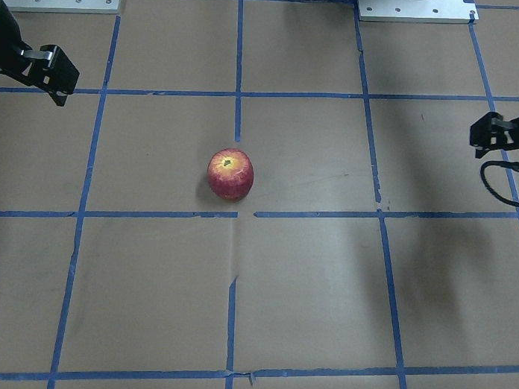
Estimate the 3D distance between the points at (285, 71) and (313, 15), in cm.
16.2
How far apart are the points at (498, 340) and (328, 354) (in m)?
0.255
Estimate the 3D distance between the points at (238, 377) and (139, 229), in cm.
27.3
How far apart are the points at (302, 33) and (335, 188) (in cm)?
34.2
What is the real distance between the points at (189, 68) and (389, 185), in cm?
43.1
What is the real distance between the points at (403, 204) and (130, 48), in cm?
59.3
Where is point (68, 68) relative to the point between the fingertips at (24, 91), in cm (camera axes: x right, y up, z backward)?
7.7, 1.9, 6.4
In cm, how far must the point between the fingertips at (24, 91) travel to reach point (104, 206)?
28.3
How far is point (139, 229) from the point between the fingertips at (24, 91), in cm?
30.5
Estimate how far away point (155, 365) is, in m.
0.736
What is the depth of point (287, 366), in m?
0.742
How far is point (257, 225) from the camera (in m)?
0.841
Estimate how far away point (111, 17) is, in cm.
104.5
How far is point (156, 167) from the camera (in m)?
0.889
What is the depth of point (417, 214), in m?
0.866
